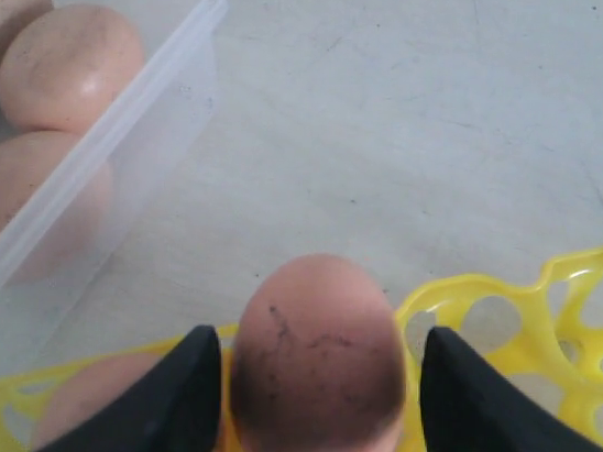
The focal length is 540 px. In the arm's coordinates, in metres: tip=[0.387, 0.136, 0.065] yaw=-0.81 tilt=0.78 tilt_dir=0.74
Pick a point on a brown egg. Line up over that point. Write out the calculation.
Brown egg: at (316, 364)
Going straight down, the gripper lands at: (324, 363)
Error right in the image ≈ -0.003 m
Error up in the image ≈ -0.004 m
Image right, in the arm's axes = (cos(yaw), sin(yaw)) = (cos(-0.81), sin(-0.81)) = (0.689, -0.724)
Image up, in the arm's axes = (-sin(yaw), cos(yaw)) = (0.724, 0.689)
Move = error right * image right + error up * image up = -0.003 * (0.689, -0.724) + (-0.004) * (0.724, 0.689) = (-0.005, -0.001) m
Goal = tip + move = (0.387, 0.136) + (-0.005, -0.001) = (0.382, 0.135) m
Distance to move = sqrt((-0.005)^2 + (-0.001)^2) = 0.005 m
Already lined up (within 0.02 m)? 0.005 < 0.02, so yes
